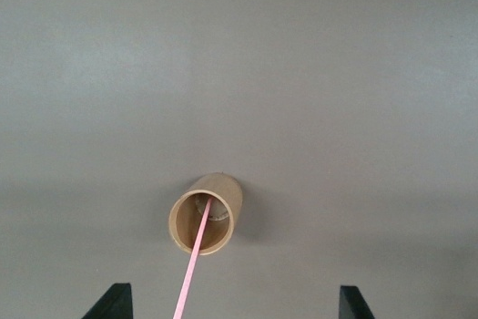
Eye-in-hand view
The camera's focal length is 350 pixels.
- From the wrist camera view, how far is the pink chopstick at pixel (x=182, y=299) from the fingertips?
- Approximately 22.7 centimetres.
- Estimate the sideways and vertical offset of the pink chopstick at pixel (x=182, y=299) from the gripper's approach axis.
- Left by 7.0 centimetres / down by 10.2 centimetres.
